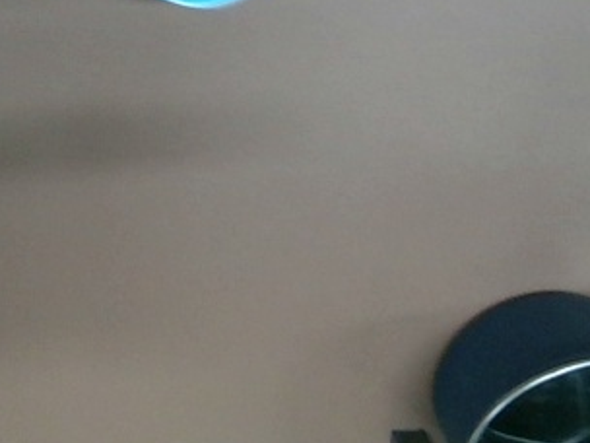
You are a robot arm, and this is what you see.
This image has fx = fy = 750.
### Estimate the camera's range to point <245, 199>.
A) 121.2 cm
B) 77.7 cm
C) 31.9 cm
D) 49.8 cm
D

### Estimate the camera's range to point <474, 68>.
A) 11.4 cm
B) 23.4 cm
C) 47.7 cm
C

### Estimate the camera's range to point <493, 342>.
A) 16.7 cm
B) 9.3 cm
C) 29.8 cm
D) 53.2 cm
D

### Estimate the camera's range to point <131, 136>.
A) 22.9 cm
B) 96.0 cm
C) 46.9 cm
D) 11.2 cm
C

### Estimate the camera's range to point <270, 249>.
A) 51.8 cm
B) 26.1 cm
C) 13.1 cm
A

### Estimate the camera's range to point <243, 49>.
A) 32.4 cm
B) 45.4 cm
B

